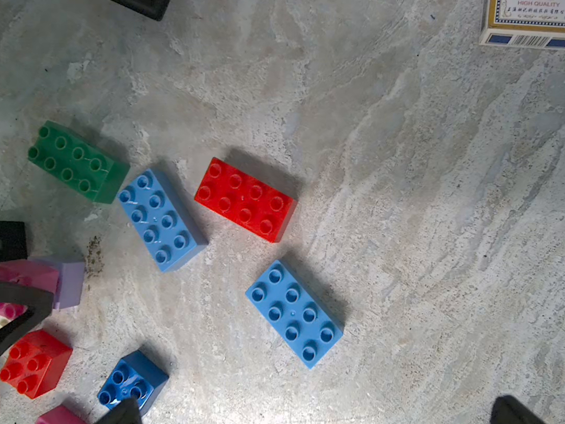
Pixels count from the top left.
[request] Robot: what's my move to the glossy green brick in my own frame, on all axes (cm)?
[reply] About 18.1 cm to the left, 1.1 cm up and 18.1 cm forward.
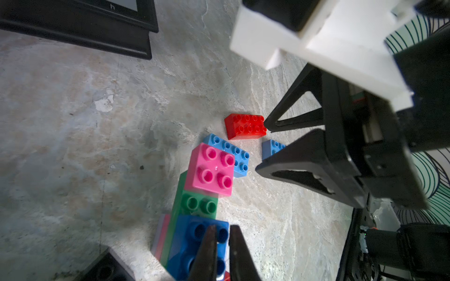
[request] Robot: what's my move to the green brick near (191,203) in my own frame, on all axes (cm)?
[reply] About 2.1 cm to the left, 0.5 cm up and 1.7 cm forward.
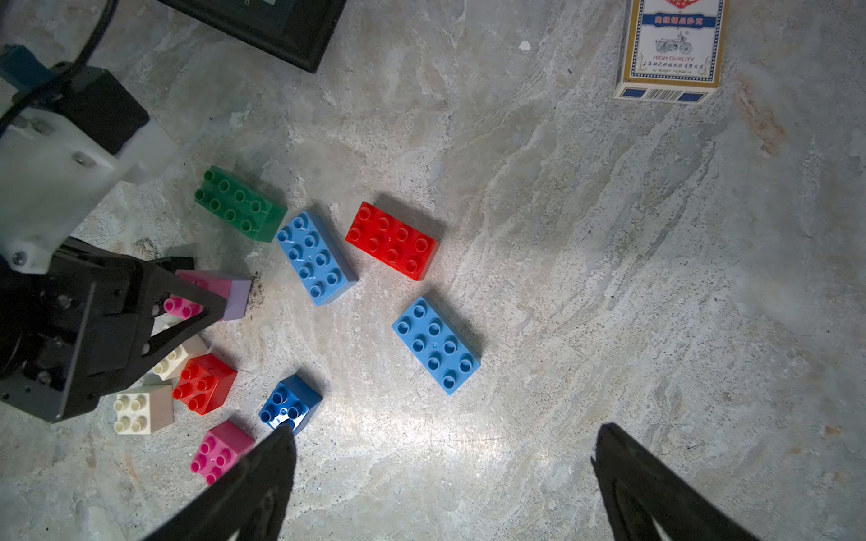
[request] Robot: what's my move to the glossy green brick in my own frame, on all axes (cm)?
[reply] About 17.6 cm to the left, 2.8 cm up and 17.7 cm forward.
